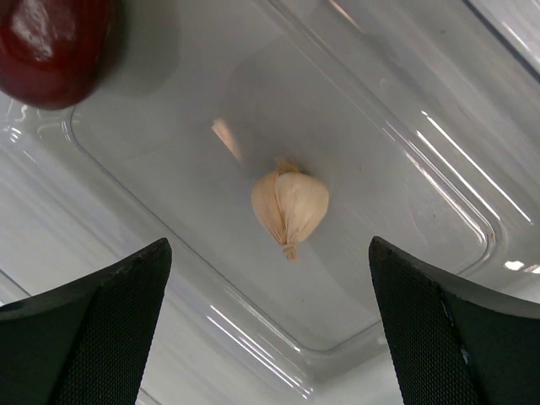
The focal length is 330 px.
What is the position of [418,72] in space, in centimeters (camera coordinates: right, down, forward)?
(8.0, -7.0, 18.0)

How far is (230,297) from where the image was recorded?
0.276 m

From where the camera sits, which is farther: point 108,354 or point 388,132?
point 388,132

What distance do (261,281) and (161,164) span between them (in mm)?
119

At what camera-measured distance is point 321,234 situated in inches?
9.13

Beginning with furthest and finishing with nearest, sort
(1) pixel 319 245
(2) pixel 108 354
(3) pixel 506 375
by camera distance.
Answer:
(1) pixel 319 245 > (2) pixel 108 354 > (3) pixel 506 375

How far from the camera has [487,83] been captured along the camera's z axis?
0.567 feet

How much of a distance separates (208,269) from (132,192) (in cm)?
8.8

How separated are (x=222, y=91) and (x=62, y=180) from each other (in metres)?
0.167

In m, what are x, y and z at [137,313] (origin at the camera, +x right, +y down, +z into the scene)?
(-0.046, 0.039, 0.111)

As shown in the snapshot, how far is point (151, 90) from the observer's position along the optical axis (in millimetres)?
225

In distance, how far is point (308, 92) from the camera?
199 millimetres

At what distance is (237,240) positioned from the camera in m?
0.253

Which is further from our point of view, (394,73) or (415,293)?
(394,73)

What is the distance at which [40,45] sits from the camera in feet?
0.533

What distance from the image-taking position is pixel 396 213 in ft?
0.697

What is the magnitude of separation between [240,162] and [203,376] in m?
0.230
